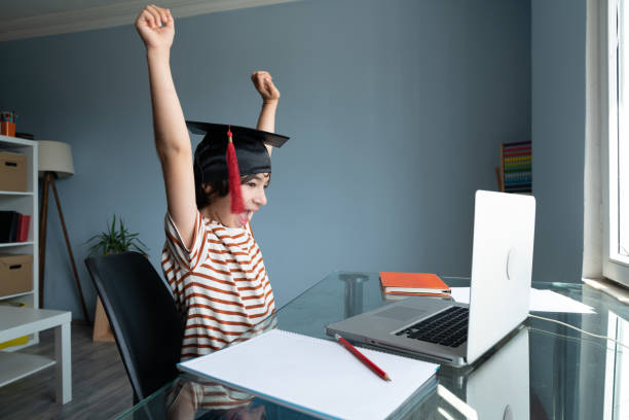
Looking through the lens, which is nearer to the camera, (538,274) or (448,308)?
(448,308)

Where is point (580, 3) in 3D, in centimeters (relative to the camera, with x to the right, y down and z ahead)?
(97, -75, 146)

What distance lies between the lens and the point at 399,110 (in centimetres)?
290

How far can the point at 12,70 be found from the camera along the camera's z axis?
155 inches

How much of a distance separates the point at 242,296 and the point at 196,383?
48 centimetres

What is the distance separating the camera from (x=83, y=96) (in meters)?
3.72

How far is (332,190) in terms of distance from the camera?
3062 millimetres

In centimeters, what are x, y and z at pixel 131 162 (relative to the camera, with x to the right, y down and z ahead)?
(-163, -43, 357)

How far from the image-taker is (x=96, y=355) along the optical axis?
9.46 feet

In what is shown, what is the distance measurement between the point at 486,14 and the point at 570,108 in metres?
1.47

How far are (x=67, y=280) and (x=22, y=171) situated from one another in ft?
3.61

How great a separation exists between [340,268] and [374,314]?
85.9 inches

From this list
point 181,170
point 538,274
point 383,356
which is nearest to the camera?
point 383,356

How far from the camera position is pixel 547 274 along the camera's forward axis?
189 cm

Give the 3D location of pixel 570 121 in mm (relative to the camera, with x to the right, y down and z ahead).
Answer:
(993, -340, 1551)

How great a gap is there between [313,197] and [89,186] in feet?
7.06

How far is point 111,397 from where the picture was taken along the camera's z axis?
7.27 ft

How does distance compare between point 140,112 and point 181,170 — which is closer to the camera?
point 181,170

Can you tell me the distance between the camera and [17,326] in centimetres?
200

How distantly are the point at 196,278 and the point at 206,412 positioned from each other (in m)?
0.52

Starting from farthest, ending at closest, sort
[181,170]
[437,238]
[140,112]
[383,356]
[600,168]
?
[140,112]
[437,238]
[600,168]
[181,170]
[383,356]

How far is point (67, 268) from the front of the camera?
12.4ft

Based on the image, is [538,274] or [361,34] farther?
[361,34]
